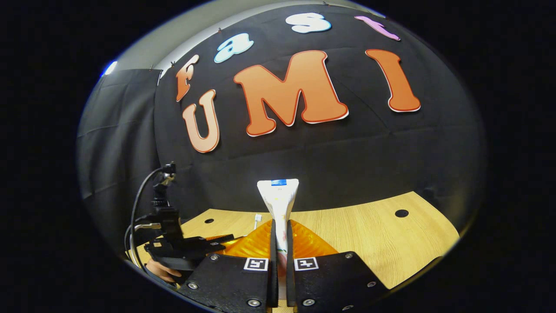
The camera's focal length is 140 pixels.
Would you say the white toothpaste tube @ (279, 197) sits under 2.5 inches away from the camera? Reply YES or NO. NO
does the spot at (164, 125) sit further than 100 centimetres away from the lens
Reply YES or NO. NO
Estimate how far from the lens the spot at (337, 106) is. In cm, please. around 35.5 centimetres
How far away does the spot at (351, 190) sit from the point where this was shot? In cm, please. around 42.9 centimetres
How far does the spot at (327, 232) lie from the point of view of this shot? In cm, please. around 34.7 centimetres
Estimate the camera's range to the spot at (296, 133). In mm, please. around 428 millimetres
